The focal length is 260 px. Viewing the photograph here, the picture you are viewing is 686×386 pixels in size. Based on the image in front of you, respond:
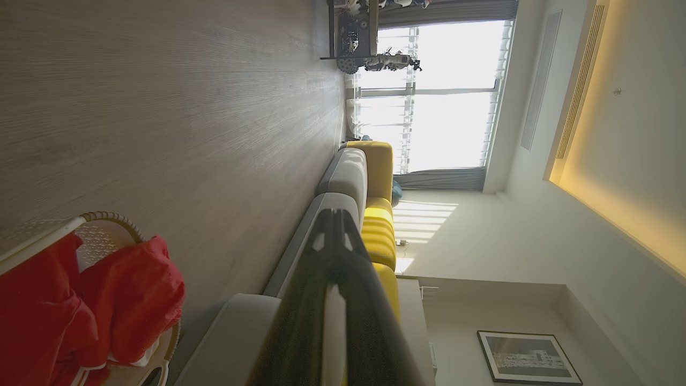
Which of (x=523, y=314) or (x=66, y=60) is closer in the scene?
(x=66, y=60)

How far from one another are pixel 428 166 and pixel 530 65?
6.634ft

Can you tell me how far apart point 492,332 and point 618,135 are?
2.331 metres

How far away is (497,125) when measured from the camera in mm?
3979

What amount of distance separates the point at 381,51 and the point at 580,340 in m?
3.874

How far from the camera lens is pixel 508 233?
10.917 feet

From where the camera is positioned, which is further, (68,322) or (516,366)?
(516,366)

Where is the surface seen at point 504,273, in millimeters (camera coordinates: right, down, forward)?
(1670, 909, 2638)

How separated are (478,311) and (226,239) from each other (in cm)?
266.2

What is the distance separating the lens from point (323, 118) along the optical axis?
2.482m

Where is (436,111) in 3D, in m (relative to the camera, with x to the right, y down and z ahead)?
(1.491, -1.148, 4.070)

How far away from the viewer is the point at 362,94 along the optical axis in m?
4.042

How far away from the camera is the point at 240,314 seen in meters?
0.642

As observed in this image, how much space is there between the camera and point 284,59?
1.410 m

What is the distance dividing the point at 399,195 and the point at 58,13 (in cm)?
389.2

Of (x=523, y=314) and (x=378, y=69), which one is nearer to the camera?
(x=523, y=314)

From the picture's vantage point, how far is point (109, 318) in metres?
0.357

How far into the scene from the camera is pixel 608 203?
2633 millimetres

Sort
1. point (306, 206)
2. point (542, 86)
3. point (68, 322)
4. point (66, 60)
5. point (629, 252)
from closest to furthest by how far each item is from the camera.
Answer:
point (68, 322) < point (66, 60) < point (306, 206) < point (629, 252) < point (542, 86)

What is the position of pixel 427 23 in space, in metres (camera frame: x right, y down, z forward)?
(1.182, -2.183, 3.501)

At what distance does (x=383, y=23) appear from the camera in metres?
3.507

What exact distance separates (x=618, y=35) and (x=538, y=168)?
67.34 inches

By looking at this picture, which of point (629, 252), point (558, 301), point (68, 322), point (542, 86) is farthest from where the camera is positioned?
point (542, 86)
